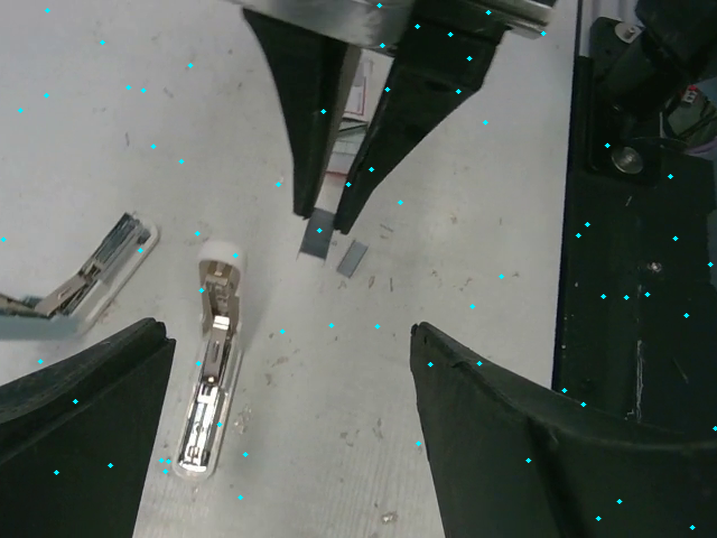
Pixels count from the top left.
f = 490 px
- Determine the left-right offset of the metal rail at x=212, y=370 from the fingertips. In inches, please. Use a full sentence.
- Laterally, the metal rail at x=212, y=370 lies away from the gripper tips by 2.4 in to the left.
